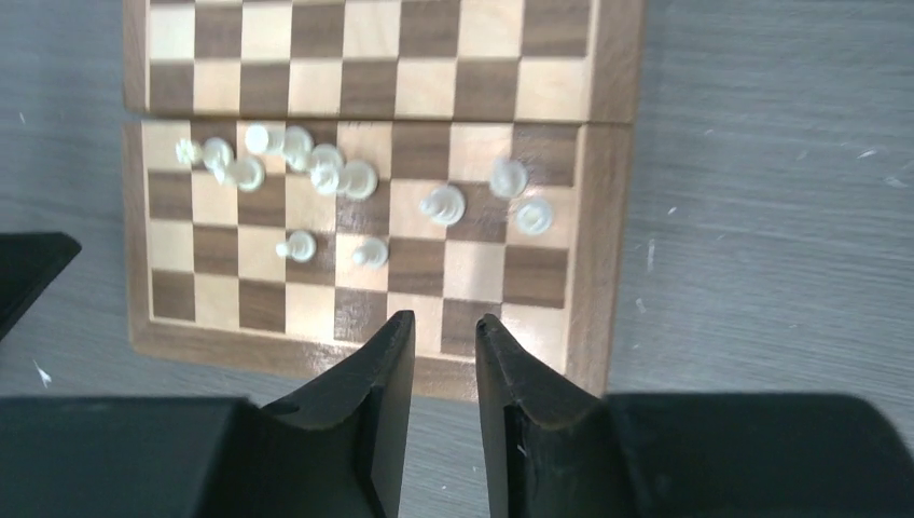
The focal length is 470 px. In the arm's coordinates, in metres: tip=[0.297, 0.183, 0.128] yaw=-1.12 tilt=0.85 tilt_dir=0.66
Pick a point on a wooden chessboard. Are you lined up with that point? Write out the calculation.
Wooden chessboard: pixel (236, 308)
Spot straight below the gripper: (486, 291)
Gap right in the image ≈ -0.147 m
Gap up in the image ≈ -0.012 m
Image right, in the arm's axes = (cos(yaw), sin(yaw)) = (cos(-1.12), sin(-1.12)) = (0.436, -0.900)
Image up, in the arm's axes = (-sin(yaw), cos(yaw)) = (0.900, 0.436)
Move = gap right * image right + gap up * image up = -0.147 * (0.436, -0.900) + (-0.012) * (0.900, 0.436) = (-0.075, 0.127) m
Goal = tip + move = (0.297, 0.183) + (-0.075, 0.127) = (0.222, 0.310) m
Distance to move = sqrt((-0.075)^2 + 0.127^2) = 0.147 m
Lined up (within 0.02 m)? 0.147 >= 0.02, so no
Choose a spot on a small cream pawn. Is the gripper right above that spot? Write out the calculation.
Small cream pawn: pixel (300, 247)
Spot straight below the gripper: (486, 291)
Gap right in the image ≈ -0.100 m
Gap up in the image ≈ 0.023 m
Image right, in the arm's axes = (cos(yaw), sin(yaw)) = (cos(-1.12), sin(-1.12)) = (0.436, -0.900)
Image up, in the arm's axes = (-sin(yaw), cos(yaw)) = (0.900, 0.436)
Move = gap right * image right + gap up * image up = -0.100 * (0.436, -0.900) + 0.023 * (0.900, 0.436) = (-0.023, 0.100) m
Goal = tip + move = (0.297, 0.183) + (-0.023, 0.100) = (0.274, 0.283) m
Distance to move = sqrt((-0.023)^2 + 0.100^2) = 0.103 m
Lined up (within 0.02 m)? 0.103 >= 0.02, so no
